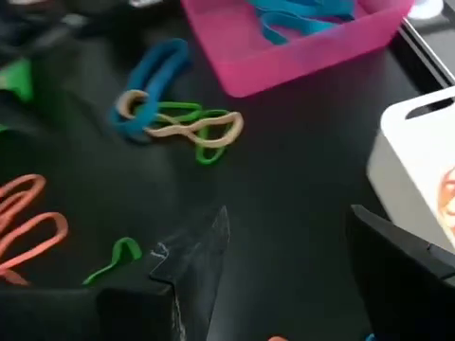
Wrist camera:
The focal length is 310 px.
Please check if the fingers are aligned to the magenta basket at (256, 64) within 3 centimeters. nope
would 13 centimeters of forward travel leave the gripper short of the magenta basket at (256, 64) yep
